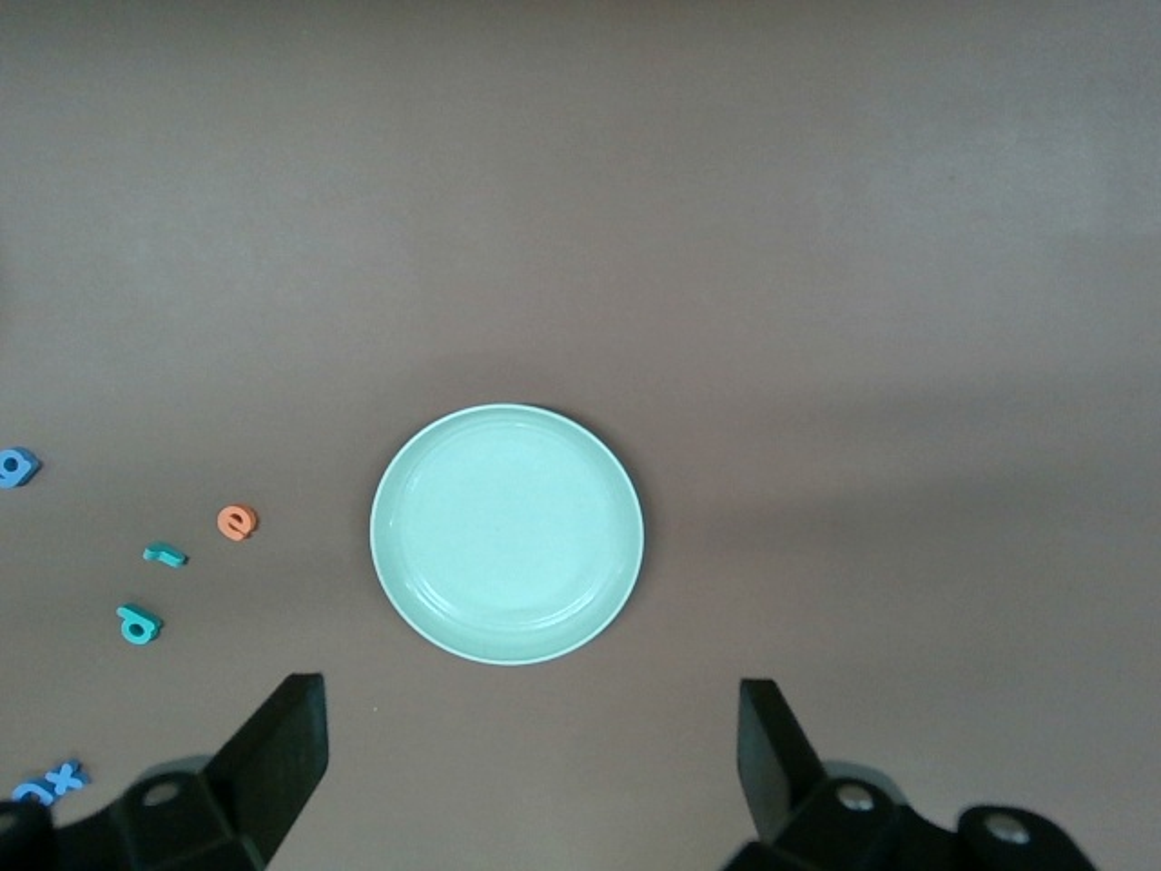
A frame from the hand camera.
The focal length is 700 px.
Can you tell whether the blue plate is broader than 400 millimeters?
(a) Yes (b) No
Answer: (b)
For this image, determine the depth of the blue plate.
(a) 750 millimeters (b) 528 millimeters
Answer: (b)
